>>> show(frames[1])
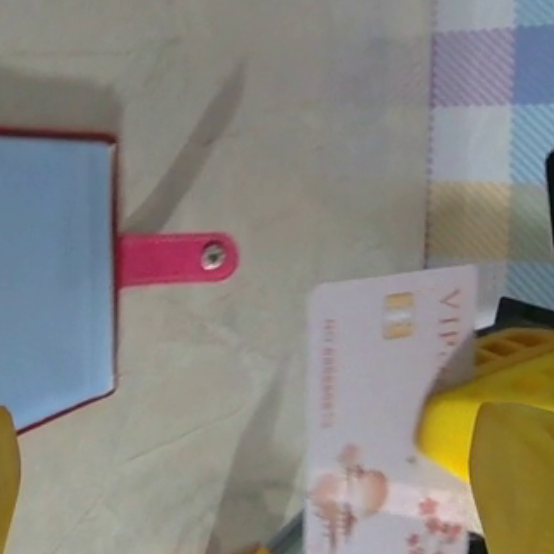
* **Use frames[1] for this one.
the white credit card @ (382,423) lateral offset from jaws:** right 36 mm
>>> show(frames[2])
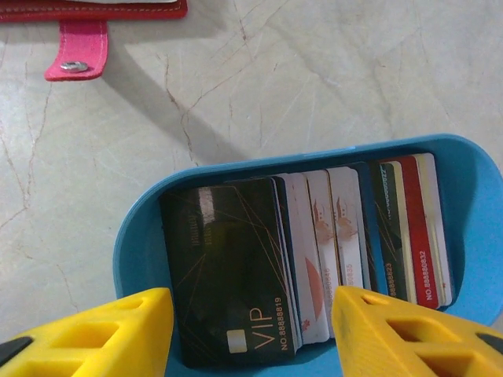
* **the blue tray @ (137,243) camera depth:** 131 mm
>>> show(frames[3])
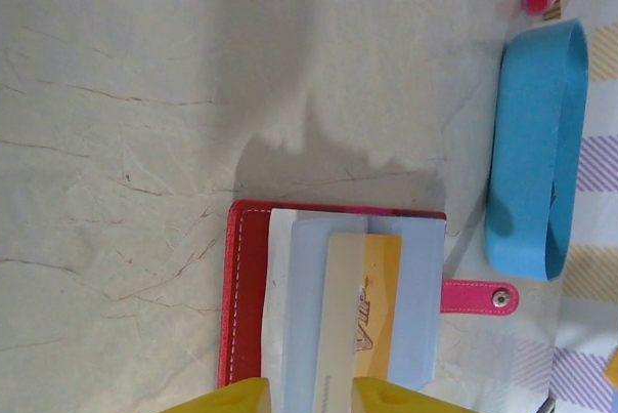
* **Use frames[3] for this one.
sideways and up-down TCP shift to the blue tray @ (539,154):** right 158 mm, up 10 mm
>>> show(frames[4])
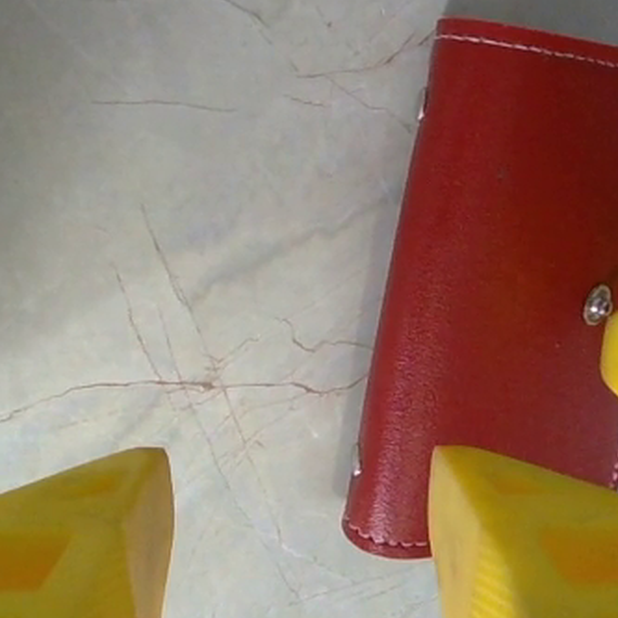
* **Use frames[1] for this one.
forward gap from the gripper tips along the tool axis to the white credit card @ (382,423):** 60 mm
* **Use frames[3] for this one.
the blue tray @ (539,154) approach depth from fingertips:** 204 mm
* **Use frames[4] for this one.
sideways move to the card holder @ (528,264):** right 46 mm
